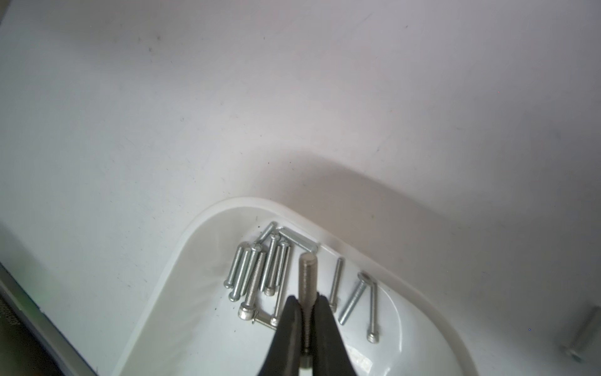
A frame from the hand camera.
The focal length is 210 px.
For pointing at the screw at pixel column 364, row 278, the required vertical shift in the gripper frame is down.
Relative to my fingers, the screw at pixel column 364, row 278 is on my right.
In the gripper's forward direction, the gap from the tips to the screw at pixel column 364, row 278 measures 4.6 cm.
